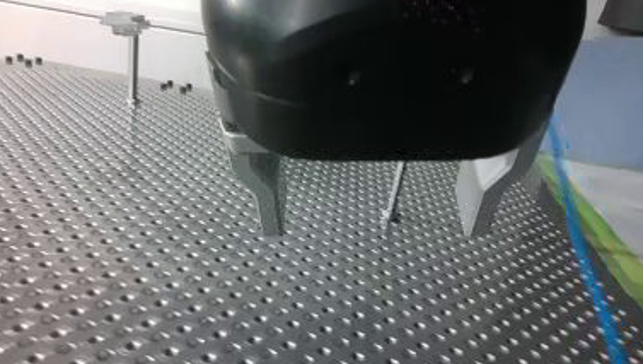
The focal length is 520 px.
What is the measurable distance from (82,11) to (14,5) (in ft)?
0.53

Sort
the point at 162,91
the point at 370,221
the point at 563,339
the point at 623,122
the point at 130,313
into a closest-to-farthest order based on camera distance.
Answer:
the point at 130,313 < the point at 563,339 < the point at 370,221 < the point at 162,91 < the point at 623,122

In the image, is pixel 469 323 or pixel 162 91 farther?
pixel 162 91

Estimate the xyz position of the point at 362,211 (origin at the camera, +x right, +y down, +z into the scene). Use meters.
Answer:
(0.039, 0.027, 0.487)

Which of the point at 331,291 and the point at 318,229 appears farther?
the point at 318,229

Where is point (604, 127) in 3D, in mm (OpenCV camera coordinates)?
(558, -107, 1020)

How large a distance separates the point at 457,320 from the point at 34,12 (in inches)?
51.65

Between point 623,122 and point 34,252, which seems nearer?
point 34,252

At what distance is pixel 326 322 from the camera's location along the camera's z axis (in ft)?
1.04

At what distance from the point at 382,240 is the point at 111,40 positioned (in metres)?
1.09

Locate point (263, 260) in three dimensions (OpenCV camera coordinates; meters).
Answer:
(-0.042, 0.057, 0.377)

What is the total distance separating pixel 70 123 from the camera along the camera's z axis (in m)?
0.59

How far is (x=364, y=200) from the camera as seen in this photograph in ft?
1.67

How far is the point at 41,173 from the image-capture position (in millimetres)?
453

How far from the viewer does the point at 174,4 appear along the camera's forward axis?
1.48m

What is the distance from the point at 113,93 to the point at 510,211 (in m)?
0.55

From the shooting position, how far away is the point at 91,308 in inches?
11.63

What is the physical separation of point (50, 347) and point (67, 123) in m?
0.38

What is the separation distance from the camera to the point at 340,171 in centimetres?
58.1

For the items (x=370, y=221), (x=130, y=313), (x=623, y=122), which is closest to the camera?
(x=130, y=313)

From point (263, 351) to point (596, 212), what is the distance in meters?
0.46

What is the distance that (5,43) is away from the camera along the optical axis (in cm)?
130.7

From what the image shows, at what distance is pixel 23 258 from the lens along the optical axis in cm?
33.0
